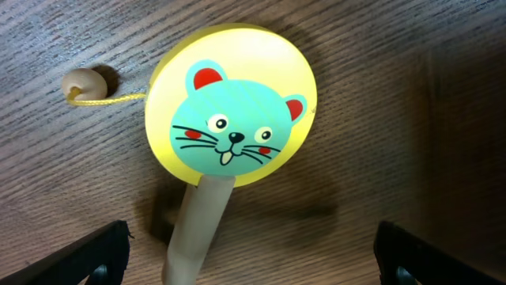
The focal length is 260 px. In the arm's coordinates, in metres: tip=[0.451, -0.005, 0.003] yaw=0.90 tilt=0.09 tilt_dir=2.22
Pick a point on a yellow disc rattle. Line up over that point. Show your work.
Yellow disc rattle: at (231, 100)
Going straight down, the gripper lands at: (251, 213)
Error right in the image ≈ -0.006 m
Error up in the image ≈ 0.051 m
Image right, in the arm's axes = (cos(yaw), sin(yaw)) = (cos(0.90), sin(0.90)) = (0.622, 0.783)
Image up, in the arm's axes = (-sin(yaw), cos(yaw)) = (-0.783, 0.622)
Move = error right × image right + error up × image up = -0.006 × (0.622, 0.783) + 0.051 × (-0.783, 0.622) = (-0.044, 0.027) m
Goal = tip + move = (0.451, -0.005) + (-0.044, 0.027) = (0.407, 0.022) m
Distance to move = √((-0.044)² + 0.027²) = 0.052 m
Lined up before moving (within 0.02 m)? 0.052 ≥ 0.02, so no
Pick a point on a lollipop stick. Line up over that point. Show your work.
Lollipop stick: at (206, 198)
Going straight down, the gripper lands at: (251, 213)
Error right in the image ≈ -0.015 m
Error up in the image ≈ 0.019 m
Image right, in the arm's axes = (cos(yaw), sin(yaw)) = (cos(0.90), sin(0.90)) = (0.622, 0.783)
Image up, in the arm's axes = (-sin(yaw), cos(yaw)) = (-0.783, 0.622)
Move = error right × image right + error up × image up = -0.015 × (0.622, 0.783) + 0.019 × (-0.783, 0.622) = (-0.024, 0.000) m
Goal = tip + move = (0.451, -0.005) + (-0.024, 0.000) = (0.427, -0.005) m
Distance to move = √((-0.024)² + 0.000²) = 0.024 m
Lined up before moving (within 0.02 m)? 0.024 ≥ 0.02, so no
